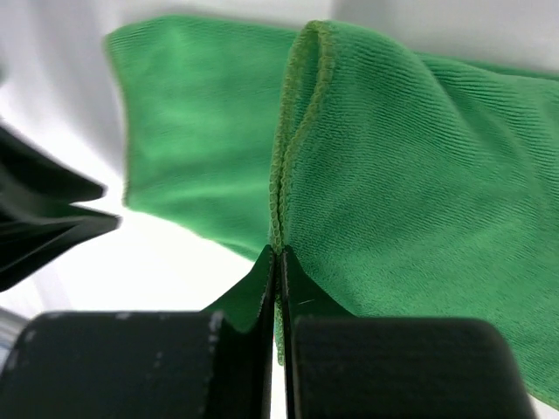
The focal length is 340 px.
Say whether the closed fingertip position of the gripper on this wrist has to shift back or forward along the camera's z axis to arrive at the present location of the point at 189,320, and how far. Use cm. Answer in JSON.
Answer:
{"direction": "back", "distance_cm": 11.6}

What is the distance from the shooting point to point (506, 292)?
175mm

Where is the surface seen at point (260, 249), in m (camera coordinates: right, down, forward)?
(-0.014, 0.030, 0.241)

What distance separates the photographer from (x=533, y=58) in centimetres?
14.1

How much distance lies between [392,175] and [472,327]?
134 millimetres

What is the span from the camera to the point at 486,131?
150 millimetres

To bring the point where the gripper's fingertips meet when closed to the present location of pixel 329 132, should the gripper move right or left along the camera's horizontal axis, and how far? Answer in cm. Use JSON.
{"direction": "right", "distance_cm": 2.3}

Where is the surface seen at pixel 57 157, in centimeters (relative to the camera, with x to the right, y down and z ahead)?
(-19.6, -4.3, 29.4)

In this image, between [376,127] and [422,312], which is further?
[422,312]

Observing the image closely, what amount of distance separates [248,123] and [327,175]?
0.250 ft

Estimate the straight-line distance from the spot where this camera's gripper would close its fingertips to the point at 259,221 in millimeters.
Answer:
84

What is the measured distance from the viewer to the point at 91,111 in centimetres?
25.3

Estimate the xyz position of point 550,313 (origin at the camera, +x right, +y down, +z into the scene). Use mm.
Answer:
(143, 56, 174)

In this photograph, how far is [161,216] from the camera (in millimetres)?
258

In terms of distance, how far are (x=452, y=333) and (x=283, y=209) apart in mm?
118

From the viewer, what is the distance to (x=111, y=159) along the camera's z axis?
0.880 feet

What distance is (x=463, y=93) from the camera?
14.8cm

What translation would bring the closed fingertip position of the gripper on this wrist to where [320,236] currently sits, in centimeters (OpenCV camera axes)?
(2.1, -0.3, 1.3)

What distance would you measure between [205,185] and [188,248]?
7.4 centimetres

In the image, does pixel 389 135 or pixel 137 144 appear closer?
pixel 389 135

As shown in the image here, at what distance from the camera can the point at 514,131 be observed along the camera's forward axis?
14.7 centimetres

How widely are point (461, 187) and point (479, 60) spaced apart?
0.186 feet

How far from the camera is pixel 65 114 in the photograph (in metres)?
0.27

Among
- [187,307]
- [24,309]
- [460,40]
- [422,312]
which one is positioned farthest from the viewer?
[24,309]

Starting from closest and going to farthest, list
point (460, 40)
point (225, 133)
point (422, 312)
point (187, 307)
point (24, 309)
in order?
point (460, 40) → point (422, 312) → point (225, 133) → point (187, 307) → point (24, 309)

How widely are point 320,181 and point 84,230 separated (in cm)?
15.6
